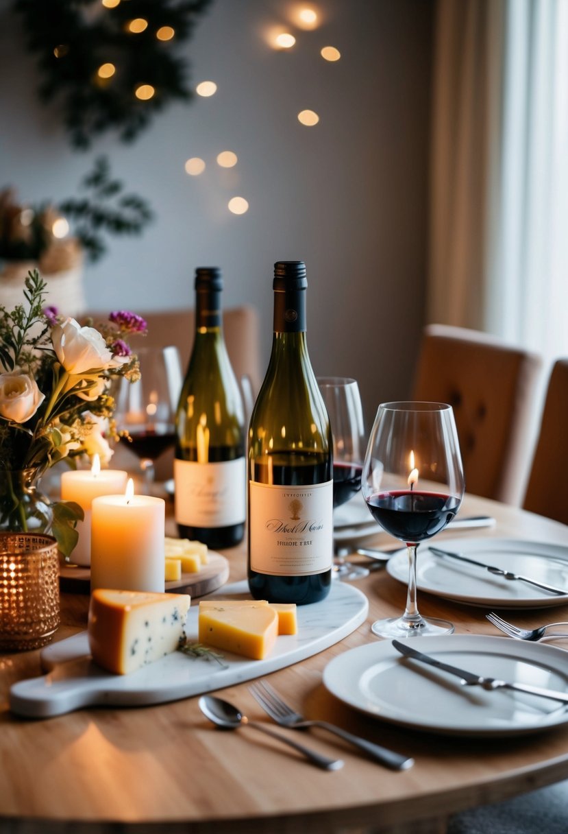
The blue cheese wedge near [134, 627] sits 109.6 cm from the camera.
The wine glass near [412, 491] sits 119.1 cm from the camera.
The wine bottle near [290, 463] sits 133.5 cm from the camera.
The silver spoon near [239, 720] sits 104.0 cm from the camera.
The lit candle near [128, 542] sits 119.1 cm from the camera.
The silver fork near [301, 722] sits 102.5 cm from the camera.
